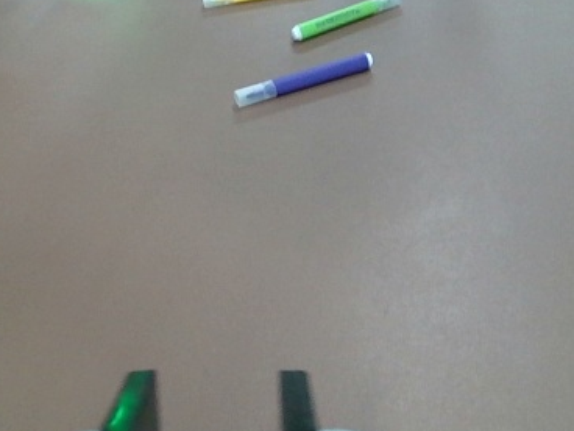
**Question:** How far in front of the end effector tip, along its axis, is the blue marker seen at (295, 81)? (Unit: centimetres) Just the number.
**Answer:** 38.6

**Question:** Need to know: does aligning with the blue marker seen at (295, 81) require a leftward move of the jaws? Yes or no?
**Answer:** no

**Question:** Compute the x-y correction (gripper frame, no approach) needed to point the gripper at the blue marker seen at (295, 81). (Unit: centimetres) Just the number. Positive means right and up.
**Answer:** (4.9, 10.4)

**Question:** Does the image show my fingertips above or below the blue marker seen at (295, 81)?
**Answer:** below

